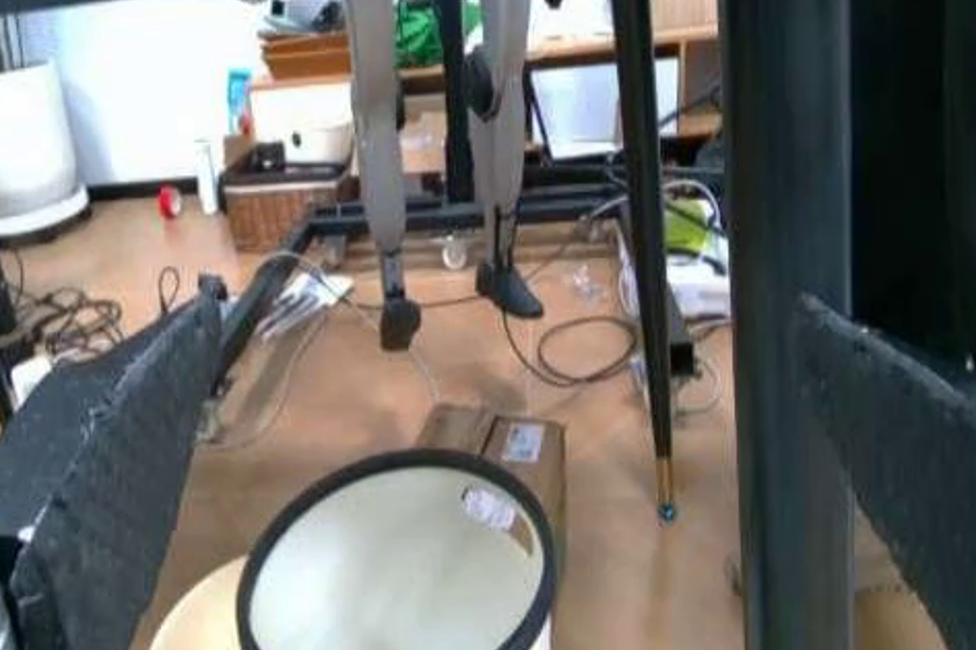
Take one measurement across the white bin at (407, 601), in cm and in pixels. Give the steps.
Real size: about 21.4 cm
Edge pixels: (238, 601), (551, 601)
Size in pixels = 551 - 238 = 313 px
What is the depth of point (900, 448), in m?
0.082
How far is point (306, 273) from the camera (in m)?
2.035
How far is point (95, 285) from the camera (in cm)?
218.9
